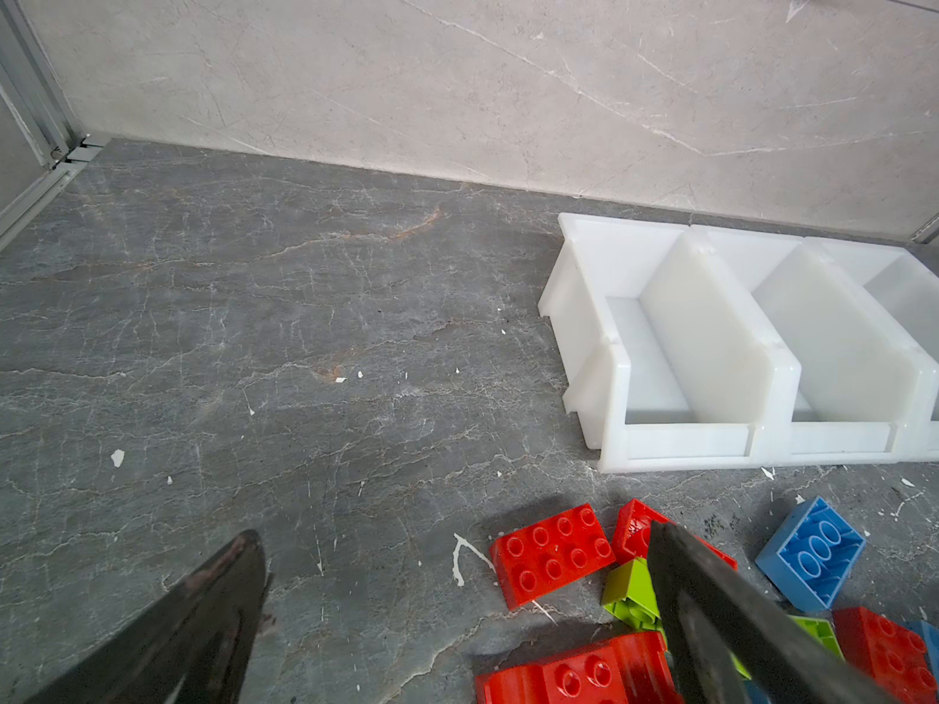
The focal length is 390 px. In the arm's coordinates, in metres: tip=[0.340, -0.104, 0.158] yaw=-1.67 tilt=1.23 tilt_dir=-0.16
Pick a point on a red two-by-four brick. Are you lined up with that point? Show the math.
Red two-by-four brick: pixel (550, 553)
Where the gripper would land if lowered vertically: (413, 651)
Offset right in the image: about 0.071 m
Offset up in the image: about 0.039 m
Image right, in the arm's axes = (cos(yaw), sin(yaw)) = (cos(-1.67), sin(-1.67)) = (-0.099, -0.995)
Image up, in the arm's axes = (-sin(yaw), cos(yaw)) = (0.995, -0.099)
Move = offset right * image right + offset up * image up = 0.071 * (-0.099, -0.995) + 0.039 * (0.995, -0.099) = (0.032, -0.075) m
New position = tip + move = (0.340, -0.104) + (0.032, -0.075) = (0.372, -0.179) m
Distance to move = sqrt(0.032^2 + (-0.075)^2) = 0.082 m
Lined up (within 0.02 m)? 0.082 >= 0.02, so no
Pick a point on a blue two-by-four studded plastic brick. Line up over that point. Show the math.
Blue two-by-four studded plastic brick: pixel (809, 555)
Where the gripper would land if lowered vertically: (413, 651)
Offset right in the image: about 0.238 m
Offset up in the image: about 0.045 m
Image right, in the arm's axes = (cos(yaw), sin(yaw)) = (cos(-1.67), sin(-1.67)) = (-0.099, -0.995)
Image up, in the arm's axes = (-sin(yaw), cos(yaw)) = (0.995, -0.099)
Move = offset right * image right + offset up * image up = 0.238 * (-0.099, -0.995) + 0.045 * (0.995, -0.099) = (0.021, -0.241) m
New position = tip + move = (0.340, -0.104) + (0.021, -0.241) = (0.361, -0.345) m
Distance to move = sqrt(0.021^2 + (-0.241)^2) = 0.242 m
Lined up before the move (within 0.02 m)? 0.242 >= 0.02, so no
